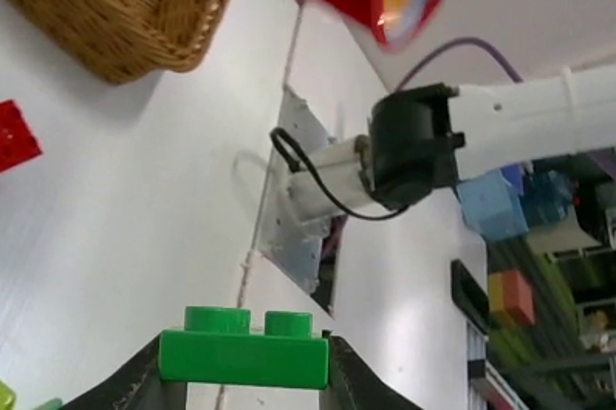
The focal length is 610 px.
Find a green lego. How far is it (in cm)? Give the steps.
Position in the image: (215, 351)
Edge pixels: (160, 342), (326, 352)
Apparent size = sqrt((326 - 160)^2 + (352 - 342)^2) = 166 px
Physical size ≈ 3.2 cm
Depth = focal length * physical size / apparent size = 610 * 3.2 / 166 = 11.8 cm
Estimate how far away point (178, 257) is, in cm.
44.3
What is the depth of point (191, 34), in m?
0.420
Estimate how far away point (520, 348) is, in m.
3.835
